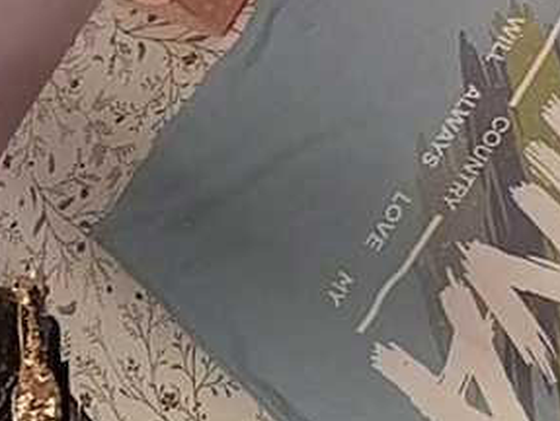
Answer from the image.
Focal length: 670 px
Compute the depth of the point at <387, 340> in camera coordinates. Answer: 43.0 cm.
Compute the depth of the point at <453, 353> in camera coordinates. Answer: 40.3 cm.
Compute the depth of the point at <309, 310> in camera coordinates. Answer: 46.6 cm.
